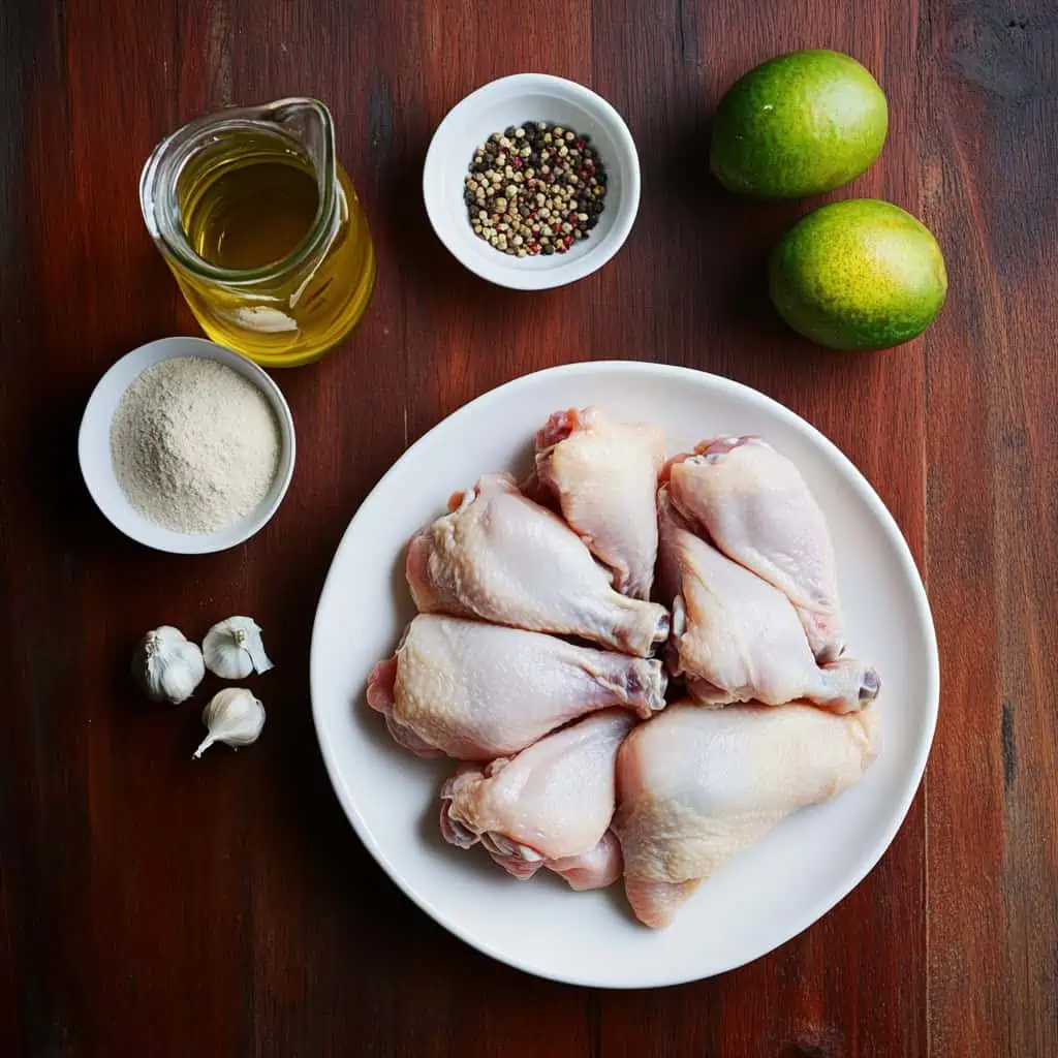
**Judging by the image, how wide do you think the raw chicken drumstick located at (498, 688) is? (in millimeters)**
52mm

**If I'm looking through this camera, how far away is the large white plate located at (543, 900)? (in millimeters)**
671mm

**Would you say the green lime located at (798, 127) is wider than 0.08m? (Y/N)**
N

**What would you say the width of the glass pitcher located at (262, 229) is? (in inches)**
3.0in

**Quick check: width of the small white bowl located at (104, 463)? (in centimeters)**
8.9cm

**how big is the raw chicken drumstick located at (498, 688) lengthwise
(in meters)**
0.117m

